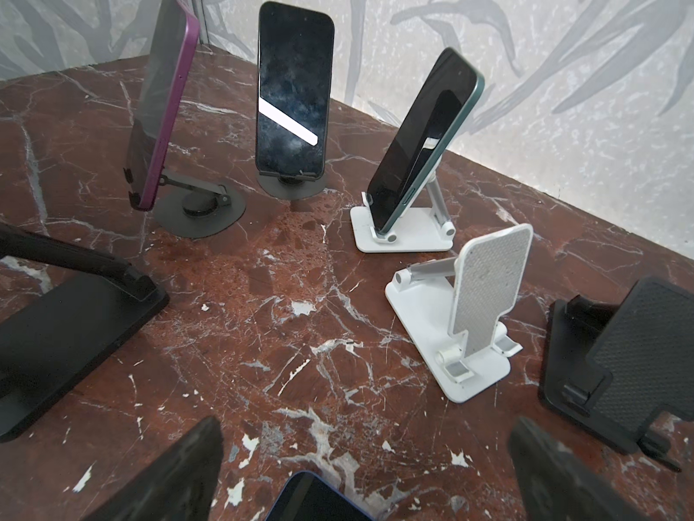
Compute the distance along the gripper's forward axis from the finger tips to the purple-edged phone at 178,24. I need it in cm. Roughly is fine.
about 18 centimetres
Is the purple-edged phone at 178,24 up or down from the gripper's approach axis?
up
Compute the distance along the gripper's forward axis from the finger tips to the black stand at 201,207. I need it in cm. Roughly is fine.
about 23 centimetres
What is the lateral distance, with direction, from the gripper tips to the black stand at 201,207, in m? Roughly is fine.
left 0.17 metres
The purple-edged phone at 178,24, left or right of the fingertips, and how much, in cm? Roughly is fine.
left 13 centimetres
